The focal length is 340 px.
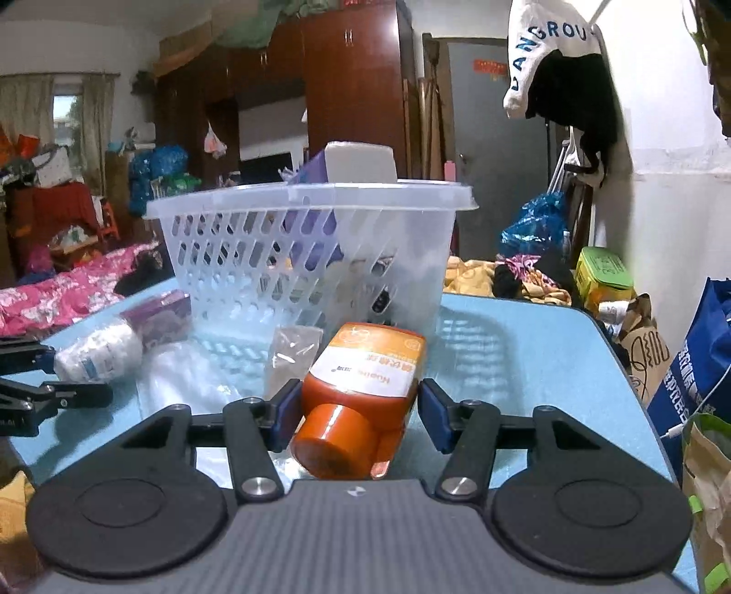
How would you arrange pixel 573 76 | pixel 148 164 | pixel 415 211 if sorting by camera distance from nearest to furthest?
1. pixel 415 211
2. pixel 573 76
3. pixel 148 164

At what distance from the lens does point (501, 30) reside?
78.08 inches

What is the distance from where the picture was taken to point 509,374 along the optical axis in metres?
0.227

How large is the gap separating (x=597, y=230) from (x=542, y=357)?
4.407 feet

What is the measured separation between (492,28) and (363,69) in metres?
1.266

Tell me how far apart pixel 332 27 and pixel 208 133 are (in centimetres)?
153.7

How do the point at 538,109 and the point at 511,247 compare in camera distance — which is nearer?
the point at 538,109

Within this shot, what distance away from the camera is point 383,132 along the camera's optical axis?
2200mm

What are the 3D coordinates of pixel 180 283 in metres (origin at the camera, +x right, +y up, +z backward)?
(-0.169, 0.021, -0.284)

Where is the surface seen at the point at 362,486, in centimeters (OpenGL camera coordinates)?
(0.0, -3.4, -5.7)

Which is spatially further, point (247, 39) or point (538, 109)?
point (247, 39)

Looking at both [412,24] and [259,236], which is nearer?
[259,236]

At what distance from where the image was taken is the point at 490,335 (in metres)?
0.283

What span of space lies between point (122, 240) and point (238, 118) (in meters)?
1.745

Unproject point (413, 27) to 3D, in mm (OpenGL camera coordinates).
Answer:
(447, 2443, -2225)

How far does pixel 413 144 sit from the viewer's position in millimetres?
2316

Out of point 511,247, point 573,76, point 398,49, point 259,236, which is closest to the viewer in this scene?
point 259,236

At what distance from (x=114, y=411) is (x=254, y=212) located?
178mm

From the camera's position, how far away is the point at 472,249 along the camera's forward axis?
257.1cm

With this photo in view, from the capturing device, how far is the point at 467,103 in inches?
85.54

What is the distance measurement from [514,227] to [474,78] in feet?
4.960

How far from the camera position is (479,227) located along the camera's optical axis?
2500mm

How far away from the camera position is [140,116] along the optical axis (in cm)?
280.2
